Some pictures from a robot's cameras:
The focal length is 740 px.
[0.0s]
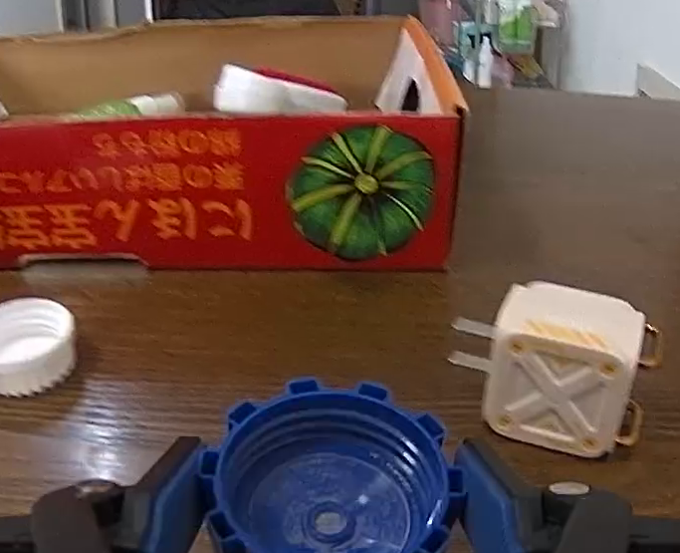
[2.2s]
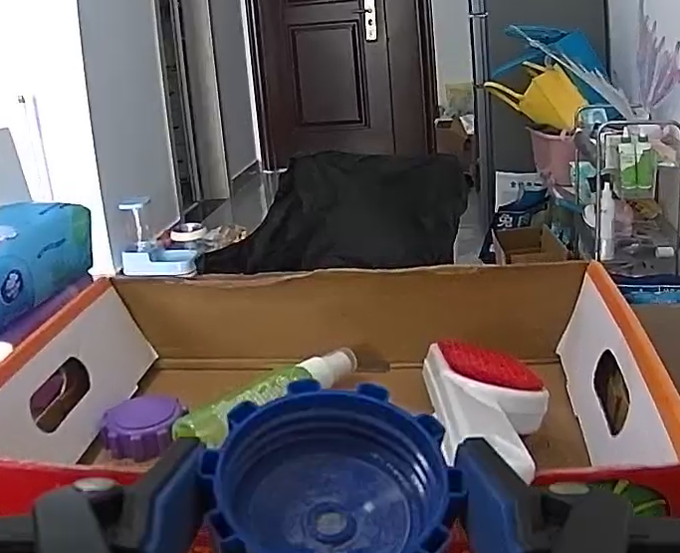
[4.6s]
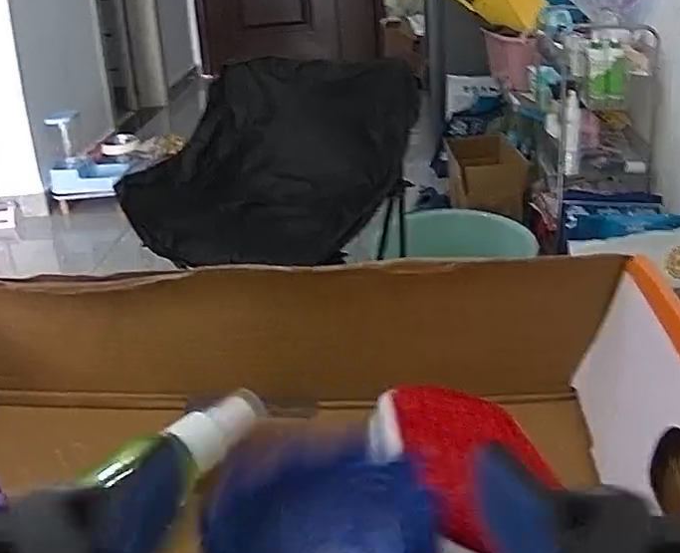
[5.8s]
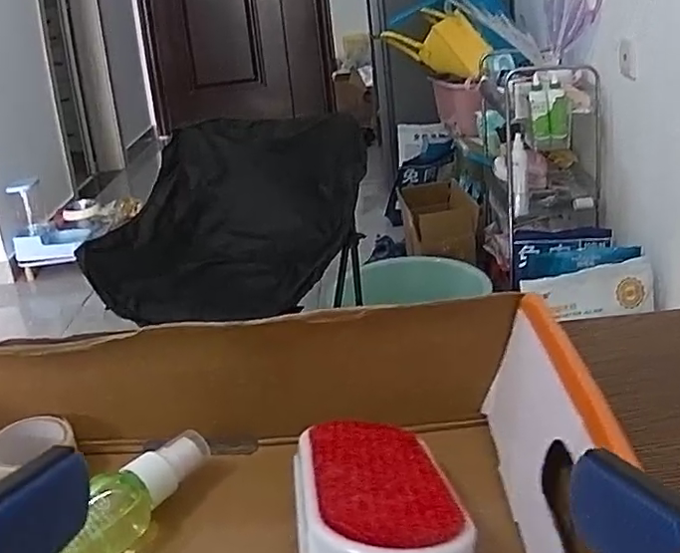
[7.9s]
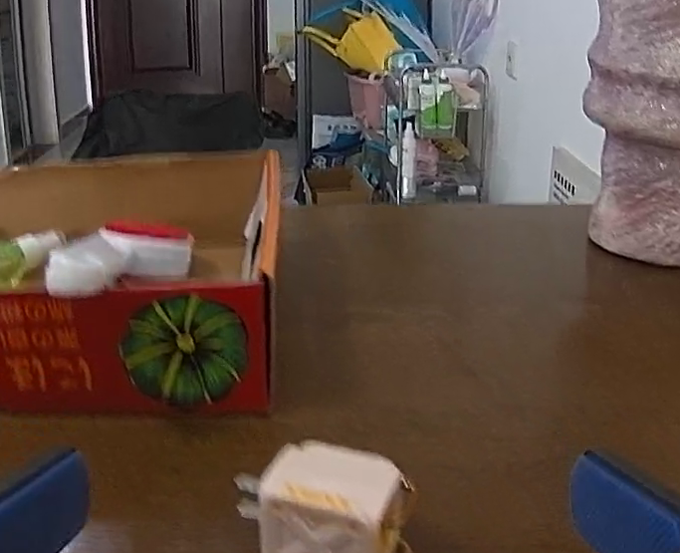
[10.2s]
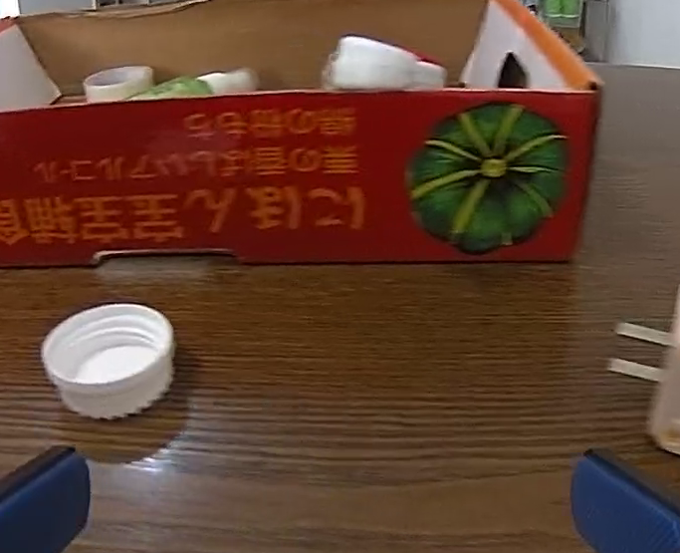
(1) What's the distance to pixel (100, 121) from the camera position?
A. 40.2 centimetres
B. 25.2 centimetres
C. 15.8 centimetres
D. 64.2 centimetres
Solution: B. 25.2 centimetres
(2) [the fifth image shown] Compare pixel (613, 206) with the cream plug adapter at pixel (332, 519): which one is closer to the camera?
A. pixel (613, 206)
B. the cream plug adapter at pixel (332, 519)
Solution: B. the cream plug adapter at pixel (332, 519)
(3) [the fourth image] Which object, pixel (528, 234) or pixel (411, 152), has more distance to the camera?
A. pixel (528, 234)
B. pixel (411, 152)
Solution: B. pixel (411, 152)
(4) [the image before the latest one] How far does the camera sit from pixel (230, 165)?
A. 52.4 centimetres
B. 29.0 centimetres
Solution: A. 52.4 centimetres
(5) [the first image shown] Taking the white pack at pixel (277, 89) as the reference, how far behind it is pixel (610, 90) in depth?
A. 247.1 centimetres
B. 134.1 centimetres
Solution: B. 134.1 centimetres
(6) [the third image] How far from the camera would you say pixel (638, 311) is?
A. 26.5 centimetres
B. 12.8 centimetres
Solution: A. 26.5 centimetres
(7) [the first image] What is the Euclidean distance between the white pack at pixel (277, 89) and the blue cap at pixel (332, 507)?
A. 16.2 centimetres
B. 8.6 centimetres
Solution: A. 16.2 centimetres
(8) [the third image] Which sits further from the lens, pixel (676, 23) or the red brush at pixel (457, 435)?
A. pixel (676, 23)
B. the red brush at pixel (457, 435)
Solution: A. pixel (676, 23)
